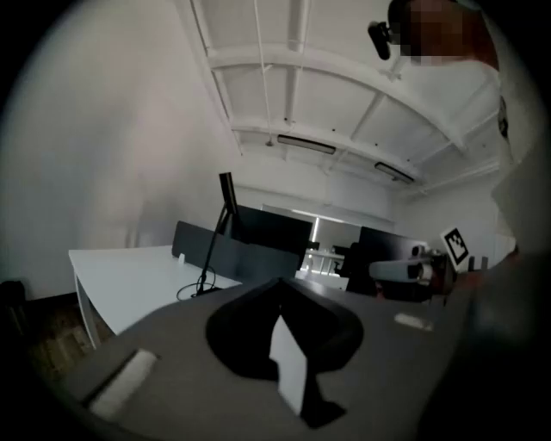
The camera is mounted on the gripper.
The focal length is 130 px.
(1) Distance of the lamp at x=228, y=194 from the lens (meters)? Tell me briefly.
Solution: In this image, the depth of the lamp at x=228, y=194 is roughly 0.45 m.
(2) How far does the spot at x=372, y=199 lie from the point of view of this shot (meters)? Tell me briefly.
Solution: Measured from the camera, the spot at x=372, y=199 is 3.60 m away.
(3) Please determine whether the spot at x=323, y=211 is closer to the camera than the spot at x=360, y=115. Reply YES or NO.
Solution: NO
(4) Is the distance from the camera to the spot at x=192, y=232 greater than the distance to the spot at x=205, y=291? Reply YES or NO.
Solution: YES
